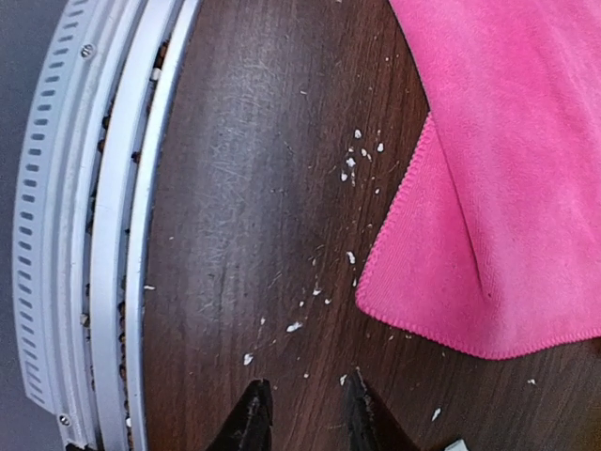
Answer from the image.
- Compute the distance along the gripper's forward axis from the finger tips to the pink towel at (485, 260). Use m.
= 0.068
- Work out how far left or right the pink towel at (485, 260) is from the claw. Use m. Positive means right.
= 0.094
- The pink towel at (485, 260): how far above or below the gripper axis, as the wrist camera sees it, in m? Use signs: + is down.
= -0.008
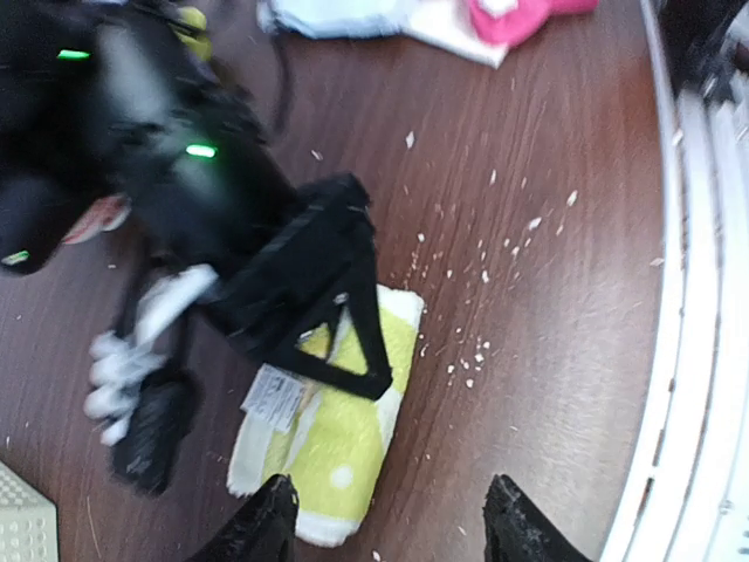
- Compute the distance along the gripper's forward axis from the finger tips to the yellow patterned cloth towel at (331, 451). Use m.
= 0.064
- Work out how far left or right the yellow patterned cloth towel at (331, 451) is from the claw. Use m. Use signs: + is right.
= -0.027
